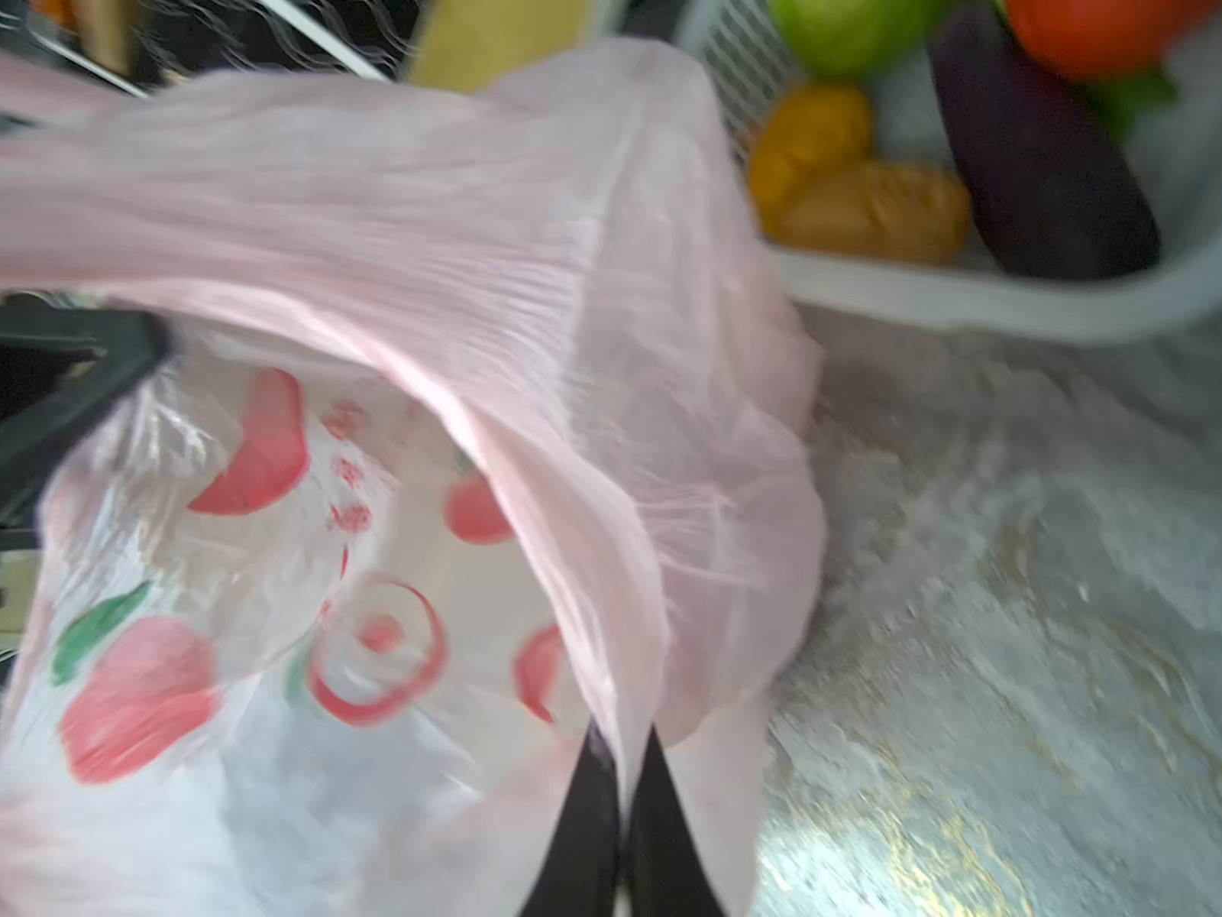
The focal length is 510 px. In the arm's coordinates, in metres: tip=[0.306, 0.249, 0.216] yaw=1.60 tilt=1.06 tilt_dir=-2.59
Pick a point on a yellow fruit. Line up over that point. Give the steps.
Yellow fruit: at (816, 131)
Spot straight below the gripper: (908, 696)
Error right in the picture ≈ 0.024 m, ignoring height (the point only appears left of the landing spot because of the viewpoint)
Error up in the picture ≈ 0.263 m
Picture right, in the arm's axes = (cos(yaw), sin(yaw)) = (cos(1.60), sin(1.60)) = (-0.029, 1.000)
Picture up, in the arm's axes = (-sin(yaw), cos(yaw)) = (-1.000, -0.029)
Move = error right * picture right + error up * picture up = 0.024 * (-0.029, 1.000) + 0.263 * (-1.000, -0.029) = (-0.264, 0.016) m
Target = tip + move = (0.306, 0.249) + (-0.264, 0.016) = (0.042, 0.265) m
Length of the move = sqrt((-0.264)^2 + 0.016^2) = 0.264 m
Already lined up (within 0.02 m)? 0.264 >= 0.02, so no
